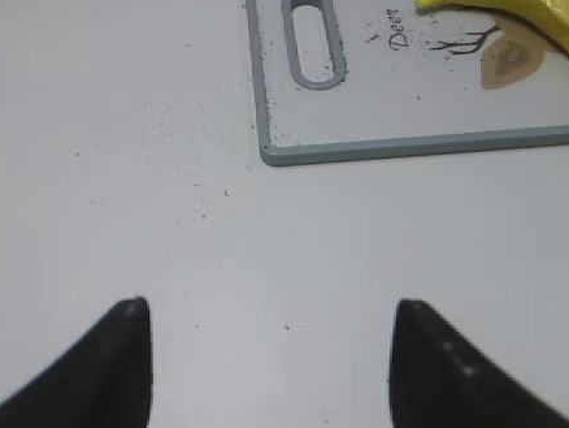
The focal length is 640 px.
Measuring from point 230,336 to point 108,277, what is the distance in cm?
8.2

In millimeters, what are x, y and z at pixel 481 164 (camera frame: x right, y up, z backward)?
(127, 32, -419)

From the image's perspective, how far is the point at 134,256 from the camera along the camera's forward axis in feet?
1.251

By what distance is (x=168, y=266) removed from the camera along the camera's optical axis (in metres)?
0.378

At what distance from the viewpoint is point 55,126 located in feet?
1.426

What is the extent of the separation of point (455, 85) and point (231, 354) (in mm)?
242

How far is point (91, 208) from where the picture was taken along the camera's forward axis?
1.309 feet

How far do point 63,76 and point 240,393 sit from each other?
26.9 cm

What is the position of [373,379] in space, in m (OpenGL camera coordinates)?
(0.046, -0.086, -0.343)

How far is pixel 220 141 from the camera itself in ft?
1.406

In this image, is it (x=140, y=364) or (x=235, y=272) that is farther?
(x=235, y=272)

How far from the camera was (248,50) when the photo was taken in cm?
47.5

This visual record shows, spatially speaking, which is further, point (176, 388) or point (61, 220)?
point (61, 220)

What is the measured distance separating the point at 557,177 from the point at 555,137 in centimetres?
3.0

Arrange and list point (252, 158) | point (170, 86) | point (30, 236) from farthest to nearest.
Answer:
point (170, 86)
point (252, 158)
point (30, 236)

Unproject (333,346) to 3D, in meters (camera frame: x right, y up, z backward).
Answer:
(0.026, -0.072, -0.352)

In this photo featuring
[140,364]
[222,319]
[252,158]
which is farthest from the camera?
[252,158]

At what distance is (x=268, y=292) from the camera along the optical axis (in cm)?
36.9

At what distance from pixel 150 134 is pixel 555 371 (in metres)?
0.283

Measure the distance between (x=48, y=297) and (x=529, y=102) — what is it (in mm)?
334

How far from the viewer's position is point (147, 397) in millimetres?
117

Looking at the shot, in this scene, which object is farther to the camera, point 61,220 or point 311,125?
point 311,125

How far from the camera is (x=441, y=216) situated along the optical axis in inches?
15.64
